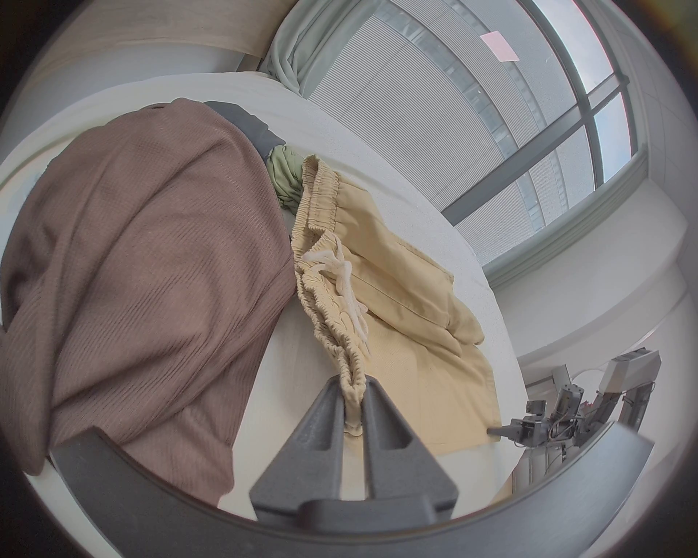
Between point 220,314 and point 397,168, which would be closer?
point 220,314

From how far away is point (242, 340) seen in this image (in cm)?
11.6

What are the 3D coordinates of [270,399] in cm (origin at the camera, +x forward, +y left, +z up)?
(12.5, 6.1, -9.4)

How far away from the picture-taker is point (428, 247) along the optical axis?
53.2 cm

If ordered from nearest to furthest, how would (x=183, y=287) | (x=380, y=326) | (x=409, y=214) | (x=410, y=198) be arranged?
(x=183, y=287), (x=380, y=326), (x=409, y=214), (x=410, y=198)

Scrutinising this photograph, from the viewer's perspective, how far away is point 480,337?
28.9 centimetres

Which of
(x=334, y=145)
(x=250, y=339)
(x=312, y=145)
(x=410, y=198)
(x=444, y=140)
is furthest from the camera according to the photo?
(x=444, y=140)

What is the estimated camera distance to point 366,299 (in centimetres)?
19.4

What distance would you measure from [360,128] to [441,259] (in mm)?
963

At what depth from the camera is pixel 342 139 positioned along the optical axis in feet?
1.957

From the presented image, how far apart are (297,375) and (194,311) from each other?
9.6 centimetres

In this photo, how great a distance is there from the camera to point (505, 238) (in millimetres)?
1419

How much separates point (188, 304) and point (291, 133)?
17.64 inches

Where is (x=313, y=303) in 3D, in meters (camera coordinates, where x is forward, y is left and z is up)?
(0.127, 0.024, -0.017)

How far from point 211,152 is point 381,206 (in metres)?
0.395

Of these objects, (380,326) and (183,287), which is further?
(380,326)

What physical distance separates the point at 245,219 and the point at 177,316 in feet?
0.315

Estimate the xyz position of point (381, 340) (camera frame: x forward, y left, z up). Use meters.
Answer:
(0.192, -0.035, -0.064)

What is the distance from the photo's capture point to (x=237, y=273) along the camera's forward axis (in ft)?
0.410

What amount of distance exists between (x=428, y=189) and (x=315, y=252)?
4.723ft

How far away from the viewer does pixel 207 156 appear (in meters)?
0.124

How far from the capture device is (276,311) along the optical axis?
143 millimetres

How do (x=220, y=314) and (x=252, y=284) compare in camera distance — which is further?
(x=252, y=284)
